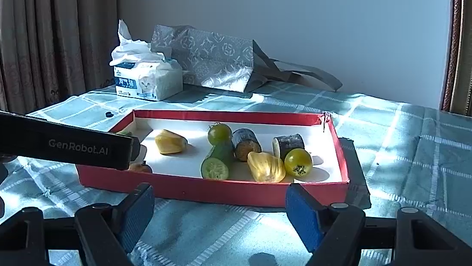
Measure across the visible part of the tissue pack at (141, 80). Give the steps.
True span: about 15.6 cm
Edge pixels: (115, 81), (182, 79)
Span in the image = sqrt((182 - 115)^2 + (81 - 79)^2) = 67 px
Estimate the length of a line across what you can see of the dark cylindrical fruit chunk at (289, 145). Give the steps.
True span: about 4.1 cm
Edge pixels: (272, 150), (303, 142)
Span in the image = sqrt((303 - 272)^2 + (150 - 142)^2) = 32 px
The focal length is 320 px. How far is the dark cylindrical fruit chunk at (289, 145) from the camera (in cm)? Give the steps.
Depth = focal length * true span / span in the image = 320 * 4.1 / 32 = 41.0 cm
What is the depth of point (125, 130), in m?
0.49
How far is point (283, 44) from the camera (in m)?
0.94
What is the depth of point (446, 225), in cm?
26.6
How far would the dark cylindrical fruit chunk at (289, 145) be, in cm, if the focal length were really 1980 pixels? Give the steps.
Depth = focal length * true span / span in the image = 1980 * 4.1 / 32 = 253.7 cm
